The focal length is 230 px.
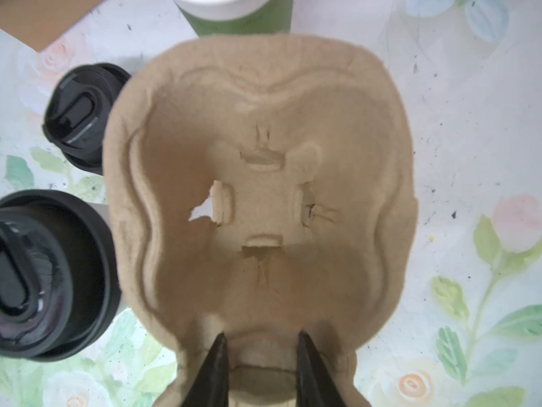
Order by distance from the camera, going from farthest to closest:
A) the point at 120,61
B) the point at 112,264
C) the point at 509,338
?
the point at 120,61 → the point at 509,338 → the point at 112,264

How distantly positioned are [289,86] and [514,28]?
0.258m

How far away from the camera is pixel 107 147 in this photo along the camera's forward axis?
2.84 inches

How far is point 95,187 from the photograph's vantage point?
238 mm

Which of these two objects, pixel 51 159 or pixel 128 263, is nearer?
pixel 128 263

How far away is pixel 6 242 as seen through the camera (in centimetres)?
10.6

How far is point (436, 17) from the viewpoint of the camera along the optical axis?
21.2 centimetres

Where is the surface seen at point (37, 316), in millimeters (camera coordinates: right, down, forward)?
(-115, 52, 105)

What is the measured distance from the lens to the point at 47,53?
0.246 metres

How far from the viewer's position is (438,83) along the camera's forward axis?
0.210 m

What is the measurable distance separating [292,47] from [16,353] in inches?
7.08

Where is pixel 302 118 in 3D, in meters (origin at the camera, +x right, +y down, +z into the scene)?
(0.011, -0.028, 0.085)

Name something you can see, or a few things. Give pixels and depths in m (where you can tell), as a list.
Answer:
- top pulp cup carrier (261,141)
- takeout coffee (25,275): 0.106 m

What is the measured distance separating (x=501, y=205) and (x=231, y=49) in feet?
0.826

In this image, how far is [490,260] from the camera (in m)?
0.202

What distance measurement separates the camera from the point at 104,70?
18.4 centimetres

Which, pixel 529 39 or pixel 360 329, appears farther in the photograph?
pixel 529 39

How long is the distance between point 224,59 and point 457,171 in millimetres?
223
